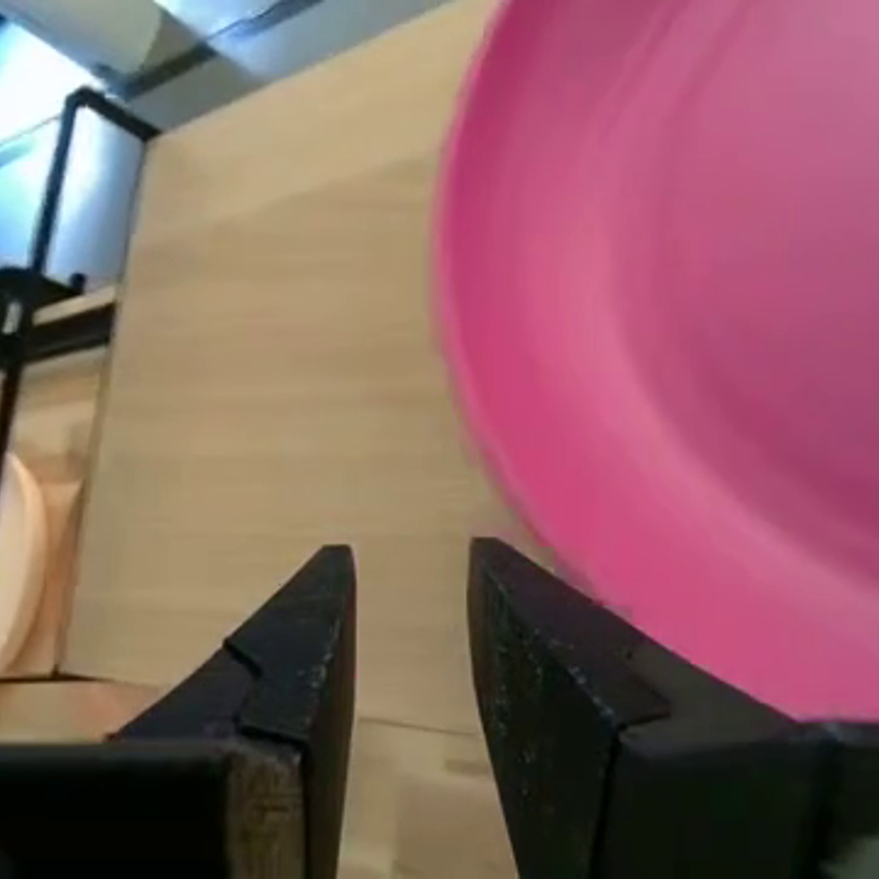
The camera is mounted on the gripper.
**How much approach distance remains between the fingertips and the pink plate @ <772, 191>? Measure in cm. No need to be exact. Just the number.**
5

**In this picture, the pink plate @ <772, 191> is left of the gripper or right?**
right

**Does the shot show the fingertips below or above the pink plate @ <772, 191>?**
below

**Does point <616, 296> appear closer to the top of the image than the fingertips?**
yes

